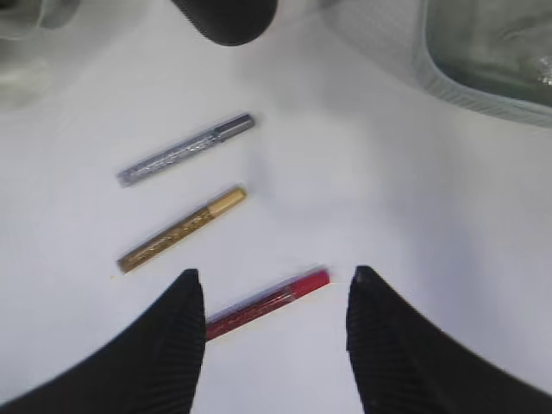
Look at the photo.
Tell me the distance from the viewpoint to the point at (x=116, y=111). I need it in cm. Roughly 37.9 cm.
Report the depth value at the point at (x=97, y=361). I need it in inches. Roughly 2.9 in.
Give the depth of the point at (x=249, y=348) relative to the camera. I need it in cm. Roughly 36.7 cm.
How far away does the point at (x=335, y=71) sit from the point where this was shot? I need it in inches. Roughly 13.8 in.
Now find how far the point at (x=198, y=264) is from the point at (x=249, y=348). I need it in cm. Roughly 8.5 cm.
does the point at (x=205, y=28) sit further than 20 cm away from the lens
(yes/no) Yes.
